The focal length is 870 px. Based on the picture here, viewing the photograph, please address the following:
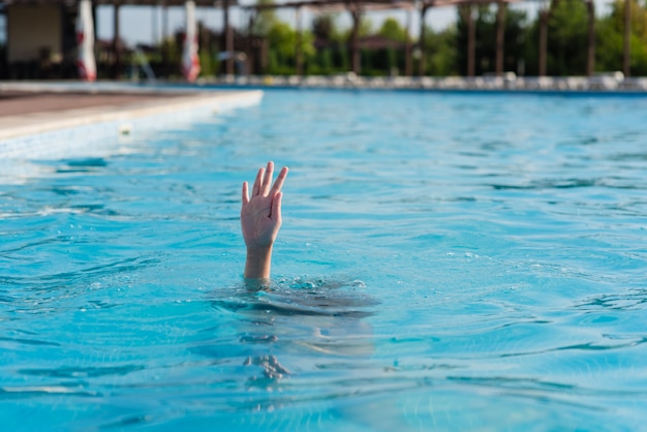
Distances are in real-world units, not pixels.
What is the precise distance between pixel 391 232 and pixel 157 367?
2.78 m

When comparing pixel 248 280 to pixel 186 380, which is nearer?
pixel 186 380

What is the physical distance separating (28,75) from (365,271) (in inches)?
1001

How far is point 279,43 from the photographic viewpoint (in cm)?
5381

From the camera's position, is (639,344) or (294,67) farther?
(294,67)

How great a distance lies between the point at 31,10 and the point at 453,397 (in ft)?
94.4

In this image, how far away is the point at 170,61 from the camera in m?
32.5

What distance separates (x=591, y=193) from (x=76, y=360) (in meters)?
5.03

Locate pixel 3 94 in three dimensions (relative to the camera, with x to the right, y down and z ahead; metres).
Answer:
(-5.87, -2.23, 15.89)

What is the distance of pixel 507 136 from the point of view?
11.7 m

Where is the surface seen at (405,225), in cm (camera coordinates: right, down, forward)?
(53, 6, 563)

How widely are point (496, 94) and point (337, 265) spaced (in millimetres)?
18127

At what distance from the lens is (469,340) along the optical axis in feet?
10.5

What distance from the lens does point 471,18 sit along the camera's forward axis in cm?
2538

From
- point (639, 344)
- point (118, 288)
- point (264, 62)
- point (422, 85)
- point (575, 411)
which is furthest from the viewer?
point (264, 62)

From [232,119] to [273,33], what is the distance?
40951 mm

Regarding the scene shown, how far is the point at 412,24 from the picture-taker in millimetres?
29281

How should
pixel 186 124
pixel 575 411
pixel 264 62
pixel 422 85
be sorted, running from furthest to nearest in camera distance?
pixel 264 62 → pixel 422 85 → pixel 186 124 → pixel 575 411

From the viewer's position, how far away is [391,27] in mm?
71188

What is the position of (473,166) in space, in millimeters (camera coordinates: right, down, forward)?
(1504, -491, 8664)

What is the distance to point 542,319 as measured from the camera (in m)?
3.50

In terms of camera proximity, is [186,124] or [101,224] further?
[186,124]

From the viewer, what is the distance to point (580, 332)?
3324mm
